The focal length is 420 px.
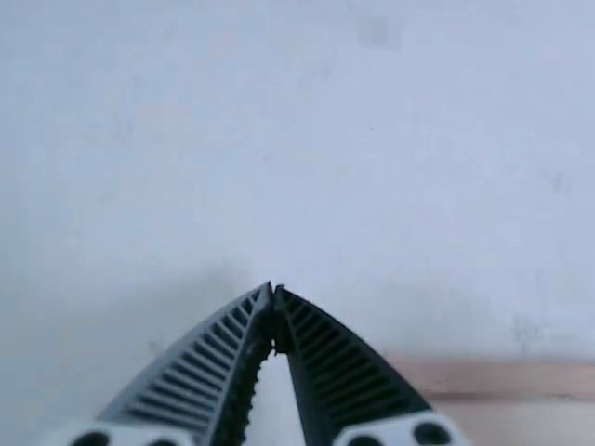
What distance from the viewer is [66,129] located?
134 millimetres

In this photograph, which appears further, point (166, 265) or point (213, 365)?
point (166, 265)

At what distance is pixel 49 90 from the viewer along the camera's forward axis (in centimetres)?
13.6

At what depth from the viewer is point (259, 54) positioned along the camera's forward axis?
14.9 cm

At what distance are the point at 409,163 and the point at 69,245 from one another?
0.114m

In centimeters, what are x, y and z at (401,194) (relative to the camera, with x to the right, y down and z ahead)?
(3.6, -1.0, 14.6)

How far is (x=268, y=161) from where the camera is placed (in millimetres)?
141

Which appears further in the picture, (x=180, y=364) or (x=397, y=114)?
(x=397, y=114)

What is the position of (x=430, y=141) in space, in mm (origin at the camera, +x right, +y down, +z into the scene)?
(48, -30, 152)

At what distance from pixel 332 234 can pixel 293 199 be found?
18 millimetres

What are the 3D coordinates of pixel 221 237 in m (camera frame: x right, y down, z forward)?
(-0.024, 0.004, 0.134)

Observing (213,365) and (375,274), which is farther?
(375,274)

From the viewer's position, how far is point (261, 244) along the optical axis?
136 mm

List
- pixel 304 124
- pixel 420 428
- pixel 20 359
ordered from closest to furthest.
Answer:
pixel 420 428, pixel 20 359, pixel 304 124

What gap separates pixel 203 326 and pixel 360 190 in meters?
0.070

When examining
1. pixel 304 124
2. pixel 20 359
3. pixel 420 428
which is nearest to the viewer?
pixel 420 428

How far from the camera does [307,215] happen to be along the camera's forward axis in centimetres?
14.0

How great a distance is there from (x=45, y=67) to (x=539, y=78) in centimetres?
17.8

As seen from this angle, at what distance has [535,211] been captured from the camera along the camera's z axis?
153 mm

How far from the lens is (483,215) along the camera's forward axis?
149 mm

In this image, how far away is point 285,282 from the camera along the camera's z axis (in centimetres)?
13.4

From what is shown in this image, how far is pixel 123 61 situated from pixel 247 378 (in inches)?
4.35
